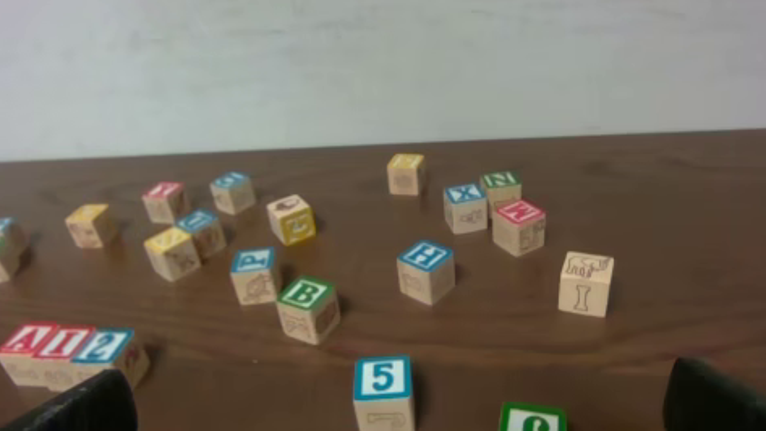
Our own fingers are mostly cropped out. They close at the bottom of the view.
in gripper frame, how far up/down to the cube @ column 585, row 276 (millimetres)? Down by 96 mm
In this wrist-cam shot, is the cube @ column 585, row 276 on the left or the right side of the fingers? Right
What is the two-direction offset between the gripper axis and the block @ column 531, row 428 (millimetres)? Right by 66 mm, down by 116 mm
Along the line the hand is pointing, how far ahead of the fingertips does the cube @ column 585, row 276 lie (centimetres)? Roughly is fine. Approximately 22 cm
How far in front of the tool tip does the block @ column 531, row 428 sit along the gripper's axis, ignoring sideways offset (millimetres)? Approximately 111 mm
